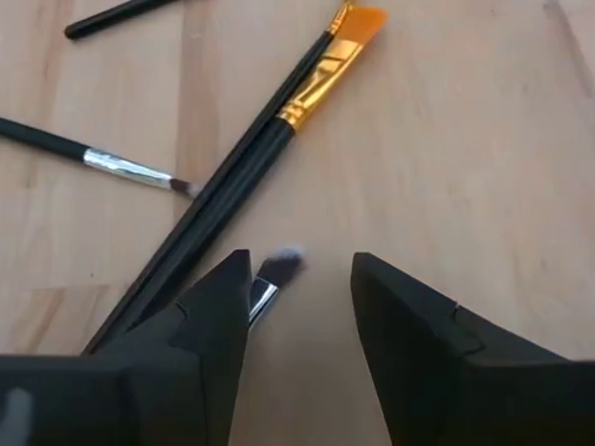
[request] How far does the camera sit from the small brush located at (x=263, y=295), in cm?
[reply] The camera sees the small brush located at (x=263, y=295) at a depth of 10.9 cm.
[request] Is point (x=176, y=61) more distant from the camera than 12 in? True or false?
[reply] False.
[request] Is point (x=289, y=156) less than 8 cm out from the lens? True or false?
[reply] False.
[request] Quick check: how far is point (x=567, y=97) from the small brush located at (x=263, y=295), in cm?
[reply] The segment joining point (x=567, y=97) and the small brush located at (x=263, y=295) has a length of 11.6 cm.
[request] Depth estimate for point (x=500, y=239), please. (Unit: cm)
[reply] The distance between the lens and point (x=500, y=239) is 11.6 cm.
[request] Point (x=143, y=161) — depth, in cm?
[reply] The distance between the lens and point (x=143, y=161) is 12.6 cm.
